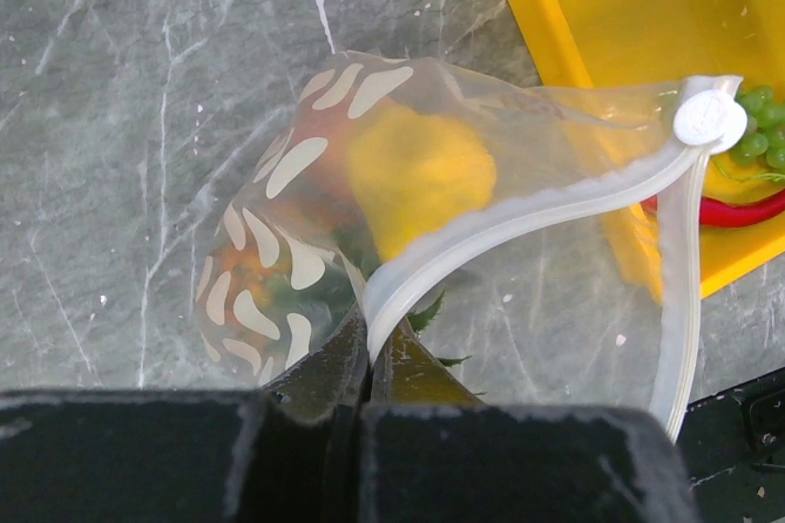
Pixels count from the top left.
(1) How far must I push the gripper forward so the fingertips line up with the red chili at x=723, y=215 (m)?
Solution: 0.193 m.
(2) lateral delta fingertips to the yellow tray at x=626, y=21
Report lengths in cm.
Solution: Right 18.8 cm.
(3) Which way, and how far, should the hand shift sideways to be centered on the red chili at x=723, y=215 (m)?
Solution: Right 0.260 m.
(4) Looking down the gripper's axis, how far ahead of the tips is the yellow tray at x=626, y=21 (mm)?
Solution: 327 mm.
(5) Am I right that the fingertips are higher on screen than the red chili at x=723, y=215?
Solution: No.
